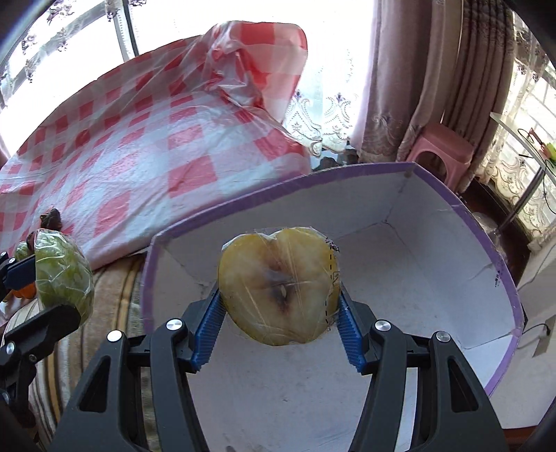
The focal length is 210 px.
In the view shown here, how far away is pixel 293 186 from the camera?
0.20 m

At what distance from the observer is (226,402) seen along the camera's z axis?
17.6 centimetres

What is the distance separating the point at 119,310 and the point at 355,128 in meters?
1.20

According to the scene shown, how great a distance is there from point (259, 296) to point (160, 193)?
180mm

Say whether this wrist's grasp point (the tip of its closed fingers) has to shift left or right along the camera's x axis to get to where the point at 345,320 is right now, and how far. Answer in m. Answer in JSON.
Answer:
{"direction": "right", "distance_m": 0.029}

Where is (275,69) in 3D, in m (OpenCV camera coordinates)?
(-0.007, -0.280, 0.296)

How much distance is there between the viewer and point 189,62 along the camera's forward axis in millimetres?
401

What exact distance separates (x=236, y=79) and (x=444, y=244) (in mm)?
407

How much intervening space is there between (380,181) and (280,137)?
132 mm

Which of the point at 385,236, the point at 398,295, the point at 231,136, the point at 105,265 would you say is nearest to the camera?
the point at 105,265

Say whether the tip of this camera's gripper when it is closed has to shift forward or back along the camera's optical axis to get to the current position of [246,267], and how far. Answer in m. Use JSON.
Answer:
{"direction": "back", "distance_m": 0.026}

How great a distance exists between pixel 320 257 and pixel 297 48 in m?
0.37

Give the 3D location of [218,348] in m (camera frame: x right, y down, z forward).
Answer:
(-0.070, 0.136, 0.214)

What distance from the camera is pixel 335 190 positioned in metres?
0.22

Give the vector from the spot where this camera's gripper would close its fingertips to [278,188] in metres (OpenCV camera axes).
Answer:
(-0.002, -0.075, 0.066)

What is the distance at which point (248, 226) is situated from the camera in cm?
21.1

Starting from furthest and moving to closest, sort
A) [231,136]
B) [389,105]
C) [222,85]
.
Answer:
[389,105]
[222,85]
[231,136]

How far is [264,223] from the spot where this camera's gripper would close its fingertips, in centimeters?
10.0

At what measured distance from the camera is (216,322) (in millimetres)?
95

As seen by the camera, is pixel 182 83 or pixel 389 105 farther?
pixel 389 105

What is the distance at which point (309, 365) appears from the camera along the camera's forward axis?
0.20m

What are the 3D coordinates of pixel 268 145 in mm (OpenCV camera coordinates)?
(-13, -102, 242)

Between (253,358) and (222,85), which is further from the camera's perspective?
(222,85)

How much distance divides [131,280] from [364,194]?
27.5 centimetres

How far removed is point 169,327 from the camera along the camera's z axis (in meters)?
0.07

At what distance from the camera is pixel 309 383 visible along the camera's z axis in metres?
0.19

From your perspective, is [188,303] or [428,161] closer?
[188,303]
